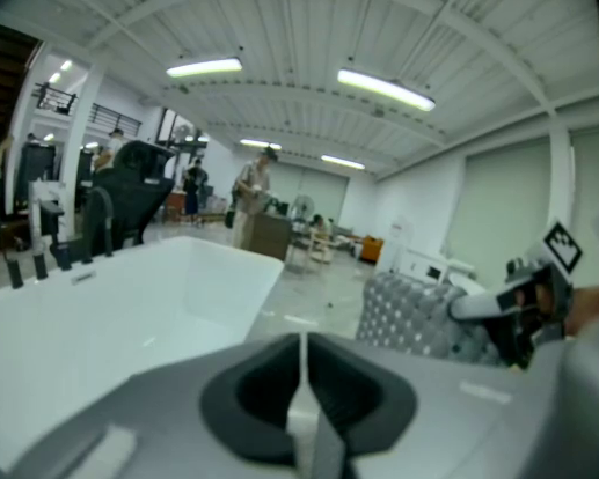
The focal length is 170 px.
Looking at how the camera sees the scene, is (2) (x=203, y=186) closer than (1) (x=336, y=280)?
No

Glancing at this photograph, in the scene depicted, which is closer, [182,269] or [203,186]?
[182,269]

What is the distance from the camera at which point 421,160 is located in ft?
11.327

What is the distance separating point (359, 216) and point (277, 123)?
12.097 feet

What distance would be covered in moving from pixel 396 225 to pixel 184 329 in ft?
14.035

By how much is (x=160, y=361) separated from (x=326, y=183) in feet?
18.619

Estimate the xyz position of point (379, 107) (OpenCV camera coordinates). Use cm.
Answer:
(136.1, -232.2, 248.5)

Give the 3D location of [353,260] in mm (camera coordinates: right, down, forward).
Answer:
(1437, 560, 4452)

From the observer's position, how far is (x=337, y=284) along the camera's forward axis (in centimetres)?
250.8

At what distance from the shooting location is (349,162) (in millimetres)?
4855

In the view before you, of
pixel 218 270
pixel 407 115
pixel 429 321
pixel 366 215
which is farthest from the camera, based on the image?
pixel 366 215

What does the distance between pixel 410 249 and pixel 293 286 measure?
6.786 ft

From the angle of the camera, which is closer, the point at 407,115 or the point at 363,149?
the point at 407,115

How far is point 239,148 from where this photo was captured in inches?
201.66

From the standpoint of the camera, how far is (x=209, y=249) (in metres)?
1.043

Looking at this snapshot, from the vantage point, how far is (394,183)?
4.802 metres

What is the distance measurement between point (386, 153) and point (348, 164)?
1.161 metres

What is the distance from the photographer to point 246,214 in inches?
87.17

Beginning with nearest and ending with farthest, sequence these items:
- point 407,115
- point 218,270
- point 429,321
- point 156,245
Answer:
point 429,321, point 156,245, point 218,270, point 407,115

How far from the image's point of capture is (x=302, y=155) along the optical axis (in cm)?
529.9

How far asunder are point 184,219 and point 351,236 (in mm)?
4933

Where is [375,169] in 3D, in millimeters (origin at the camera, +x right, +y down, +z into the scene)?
(2411, -2255, 5113)

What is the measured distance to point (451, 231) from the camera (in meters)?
2.456
